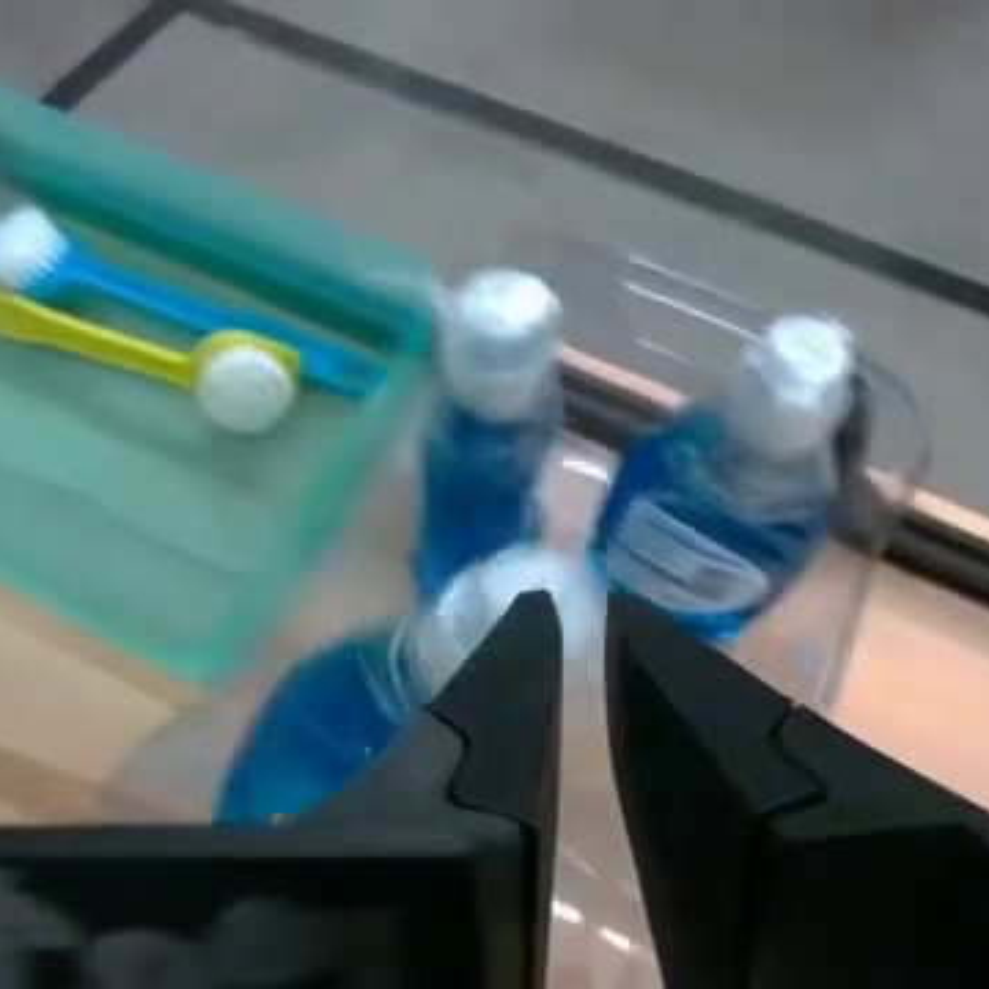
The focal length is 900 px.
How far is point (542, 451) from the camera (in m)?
0.275
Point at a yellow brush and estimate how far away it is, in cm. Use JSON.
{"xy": [234, 369], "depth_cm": 36.6}
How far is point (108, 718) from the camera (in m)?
0.333
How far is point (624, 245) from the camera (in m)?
1.607
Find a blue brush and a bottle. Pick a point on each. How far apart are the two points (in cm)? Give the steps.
Blue brush: at (34, 259), depth ~ 39.3 cm
Bottle: at (498, 413), depth ~ 24.8 cm
Gap across the image ~ 22.3 cm
Depth gap = 39.3 - 24.8 = 14.5 cm
Distance = sqrt(gap across the image**2 + depth gap**2) = sqrt(22.3**2 + 14.5**2) = 26.6 cm
